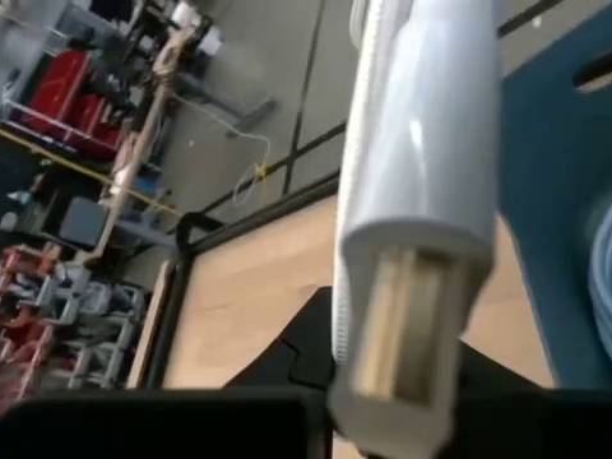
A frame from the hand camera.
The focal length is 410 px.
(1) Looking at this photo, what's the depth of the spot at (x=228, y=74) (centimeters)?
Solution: Around 412.2 cm.
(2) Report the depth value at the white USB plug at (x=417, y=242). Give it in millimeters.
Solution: Looks like 55 mm.
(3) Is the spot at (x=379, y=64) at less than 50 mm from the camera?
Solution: No
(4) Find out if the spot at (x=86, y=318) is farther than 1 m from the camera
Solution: Yes
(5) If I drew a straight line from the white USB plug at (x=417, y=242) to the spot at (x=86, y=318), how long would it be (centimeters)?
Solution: Close to 245.0 cm.
